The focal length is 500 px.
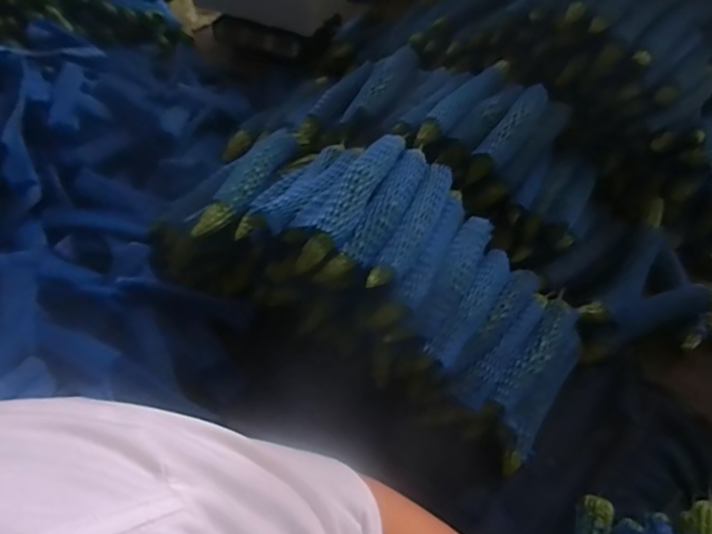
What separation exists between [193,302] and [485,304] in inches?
19.23

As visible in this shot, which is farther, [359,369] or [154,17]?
[154,17]

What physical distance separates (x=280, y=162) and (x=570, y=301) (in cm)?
59.6

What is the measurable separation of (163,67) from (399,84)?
25.39 inches

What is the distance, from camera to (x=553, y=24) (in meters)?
0.99

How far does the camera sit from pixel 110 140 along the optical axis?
102.3 centimetres

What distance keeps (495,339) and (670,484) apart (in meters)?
0.35

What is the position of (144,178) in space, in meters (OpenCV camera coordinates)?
(-0.424, -0.177, 1.002)

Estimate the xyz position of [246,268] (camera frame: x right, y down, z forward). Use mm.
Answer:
(-186, 2, 848)

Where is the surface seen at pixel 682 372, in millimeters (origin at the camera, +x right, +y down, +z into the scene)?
(601, 194, 910)

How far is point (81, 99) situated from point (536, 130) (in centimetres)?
92.5

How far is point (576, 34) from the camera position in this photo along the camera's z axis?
96.9cm

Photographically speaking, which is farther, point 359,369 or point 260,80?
point 260,80

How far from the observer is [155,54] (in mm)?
1302

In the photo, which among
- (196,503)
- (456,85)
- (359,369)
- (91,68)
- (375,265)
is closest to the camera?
(196,503)

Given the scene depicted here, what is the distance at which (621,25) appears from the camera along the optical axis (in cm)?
94.1

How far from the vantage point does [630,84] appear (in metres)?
0.95

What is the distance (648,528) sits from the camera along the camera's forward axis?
2.218 feet

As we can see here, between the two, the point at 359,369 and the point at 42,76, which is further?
the point at 42,76

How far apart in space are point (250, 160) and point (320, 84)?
49.5 cm

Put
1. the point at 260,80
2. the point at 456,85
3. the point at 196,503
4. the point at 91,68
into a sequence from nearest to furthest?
the point at 196,503, the point at 456,85, the point at 91,68, the point at 260,80

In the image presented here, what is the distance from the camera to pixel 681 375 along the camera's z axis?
2.983ft

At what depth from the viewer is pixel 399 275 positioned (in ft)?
2.34
